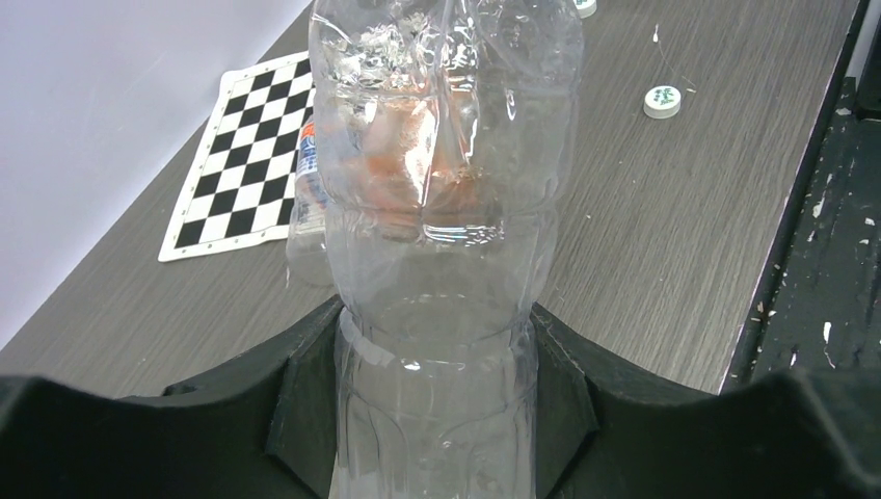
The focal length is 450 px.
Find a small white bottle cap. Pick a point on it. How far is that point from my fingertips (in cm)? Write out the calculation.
Where the fingertips would meet: pixel (431, 305), depth ≈ 14.9 cm
Small white bottle cap: pixel (662, 104), depth ≈ 39.4 cm
Ahead = object depth - fingertip depth = 39.4 - 14.9 = 24.5 cm
Right of the fingertips ≈ 19.9 cm
Down from the fingertips ≈ -14.7 cm
Total distance = √(ahead² + right² + down²) = √(24.5² + 19.9² + (-14.7)²) = 34.8 cm
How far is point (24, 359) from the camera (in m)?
0.522
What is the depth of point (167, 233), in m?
0.551
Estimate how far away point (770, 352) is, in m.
0.285
